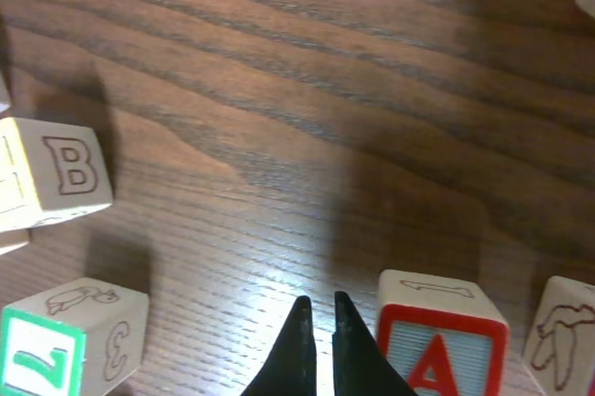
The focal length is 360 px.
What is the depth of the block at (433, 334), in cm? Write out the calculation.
Real span ≈ 3.0 cm
Edges: (376, 332), (507, 338)
Span in the image = √((507 − 376)² + (338 − 332)²) = 131 px
Depth = focal length × real span / span in the image = 360 × 3.0 / 131 = 8.2 cm
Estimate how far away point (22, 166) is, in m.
0.10
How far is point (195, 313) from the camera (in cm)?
12.9
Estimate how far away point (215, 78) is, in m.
0.12
